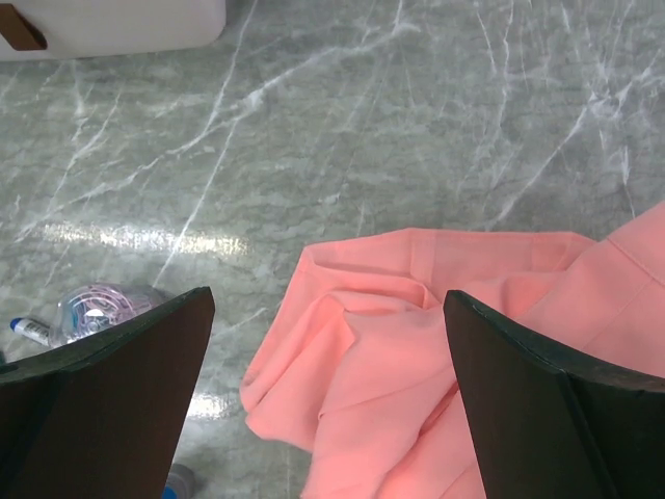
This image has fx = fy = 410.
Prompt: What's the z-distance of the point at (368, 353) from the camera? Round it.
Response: 26cm.

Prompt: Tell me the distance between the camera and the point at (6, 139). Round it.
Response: 32cm.

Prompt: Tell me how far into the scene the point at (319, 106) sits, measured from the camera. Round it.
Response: 33cm.

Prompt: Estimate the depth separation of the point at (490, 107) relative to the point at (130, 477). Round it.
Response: 24cm.

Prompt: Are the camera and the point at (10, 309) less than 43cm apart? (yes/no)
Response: Yes.

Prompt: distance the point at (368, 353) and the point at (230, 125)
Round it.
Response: 21cm.

